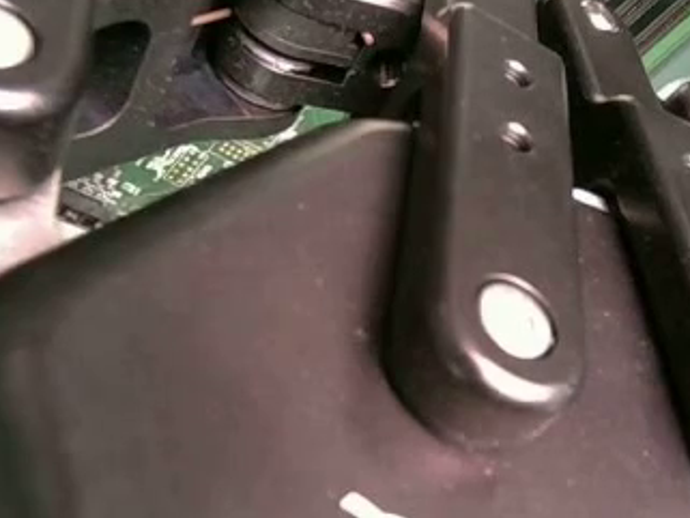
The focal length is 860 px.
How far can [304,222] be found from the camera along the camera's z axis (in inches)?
3.20

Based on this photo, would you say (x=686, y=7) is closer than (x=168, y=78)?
No

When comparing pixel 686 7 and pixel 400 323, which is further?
pixel 686 7

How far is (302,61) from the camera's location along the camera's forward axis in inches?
4.81

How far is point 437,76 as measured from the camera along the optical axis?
0.097 metres

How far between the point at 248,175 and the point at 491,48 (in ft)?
0.116

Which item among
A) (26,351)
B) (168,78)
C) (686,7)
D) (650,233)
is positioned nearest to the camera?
(26,351)

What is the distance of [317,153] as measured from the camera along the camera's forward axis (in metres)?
0.089

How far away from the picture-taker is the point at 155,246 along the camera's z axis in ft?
0.242

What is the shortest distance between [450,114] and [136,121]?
0.049m

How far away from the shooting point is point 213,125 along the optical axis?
0.417 ft

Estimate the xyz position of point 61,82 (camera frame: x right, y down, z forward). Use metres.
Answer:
(-0.024, -0.015, 0.077)

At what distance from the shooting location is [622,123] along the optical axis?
10.3 cm

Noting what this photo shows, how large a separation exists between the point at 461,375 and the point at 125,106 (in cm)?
6.7

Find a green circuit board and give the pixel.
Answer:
(175, 166)

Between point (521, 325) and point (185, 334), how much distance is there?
0.089 feet

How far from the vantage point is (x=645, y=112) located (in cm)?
10.4

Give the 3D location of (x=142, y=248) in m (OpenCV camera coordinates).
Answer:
(-0.016, -0.001, 0.073)
